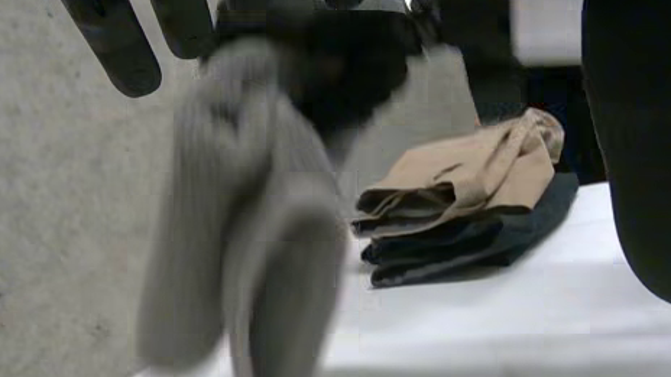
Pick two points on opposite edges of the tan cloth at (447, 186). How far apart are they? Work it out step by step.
Physical span ≈ 26.1 cm
Edge pixels: (357, 217), (559, 148)
Apparent span = √((559 - 357)² + (217 - 148)²) = 213 px
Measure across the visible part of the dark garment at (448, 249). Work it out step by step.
Physical span ≈ 24.9 cm
Edge pixels: (372, 278), (570, 205)
Apparent span = √((570 - 372)² + (278 - 205)²) = 211 px
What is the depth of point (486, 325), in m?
0.506
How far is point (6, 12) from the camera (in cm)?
65.3
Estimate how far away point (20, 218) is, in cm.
63.7
